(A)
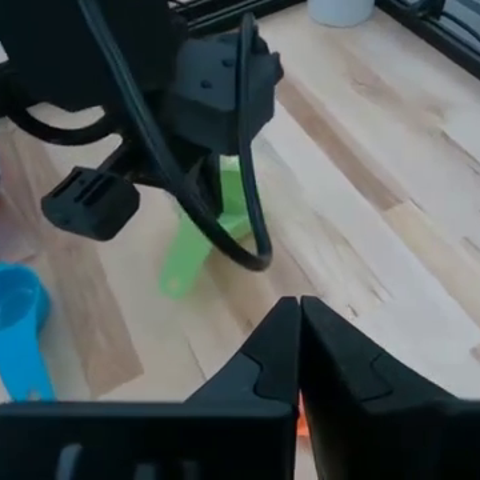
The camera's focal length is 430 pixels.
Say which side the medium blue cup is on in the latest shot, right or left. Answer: left
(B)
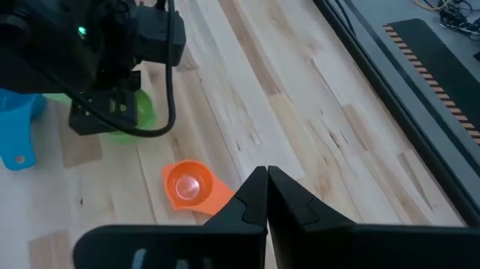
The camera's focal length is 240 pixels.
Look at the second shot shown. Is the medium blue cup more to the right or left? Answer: left
